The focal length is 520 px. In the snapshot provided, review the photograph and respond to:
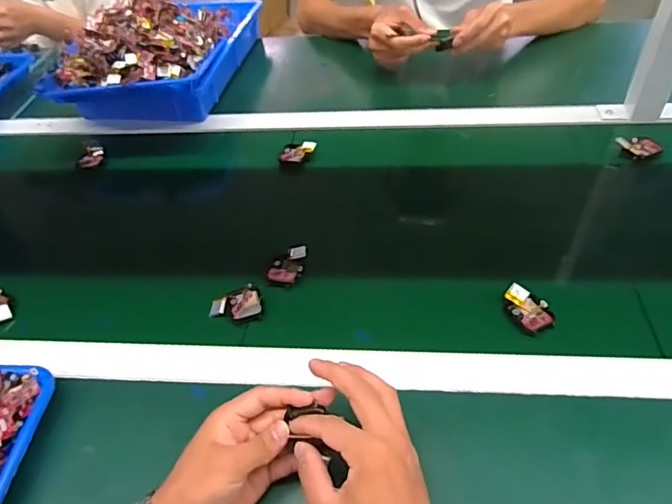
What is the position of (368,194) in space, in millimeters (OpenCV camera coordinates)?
(72, -128, 1141)

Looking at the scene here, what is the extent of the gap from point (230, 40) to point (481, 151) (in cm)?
46.3

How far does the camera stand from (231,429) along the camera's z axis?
0.401 m

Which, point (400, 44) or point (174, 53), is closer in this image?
point (174, 53)

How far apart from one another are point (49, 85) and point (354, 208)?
61.4 cm

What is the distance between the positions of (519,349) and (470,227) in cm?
63.1

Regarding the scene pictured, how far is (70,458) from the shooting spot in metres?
0.452

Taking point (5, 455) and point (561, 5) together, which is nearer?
point (5, 455)

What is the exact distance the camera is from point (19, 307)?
0.581 m

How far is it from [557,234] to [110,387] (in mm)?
903

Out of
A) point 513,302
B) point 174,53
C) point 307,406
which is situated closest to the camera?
point 307,406

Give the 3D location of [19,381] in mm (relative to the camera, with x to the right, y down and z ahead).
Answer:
(-294, 120, 480)

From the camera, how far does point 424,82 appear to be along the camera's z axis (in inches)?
35.30

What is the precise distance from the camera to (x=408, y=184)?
3.676ft

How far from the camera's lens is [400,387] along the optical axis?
0.480 meters

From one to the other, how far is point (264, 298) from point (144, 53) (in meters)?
0.412

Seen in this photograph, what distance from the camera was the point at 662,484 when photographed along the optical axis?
0.408 metres

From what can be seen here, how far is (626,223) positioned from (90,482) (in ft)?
3.364

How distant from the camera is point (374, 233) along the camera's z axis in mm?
1181

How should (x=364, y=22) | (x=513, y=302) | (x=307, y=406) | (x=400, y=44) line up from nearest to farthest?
(x=307, y=406) → (x=513, y=302) → (x=400, y=44) → (x=364, y=22)

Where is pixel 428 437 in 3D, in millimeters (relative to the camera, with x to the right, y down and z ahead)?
(81, 163, 453)

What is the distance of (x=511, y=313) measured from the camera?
527 mm

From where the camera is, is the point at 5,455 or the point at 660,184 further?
the point at 660,184
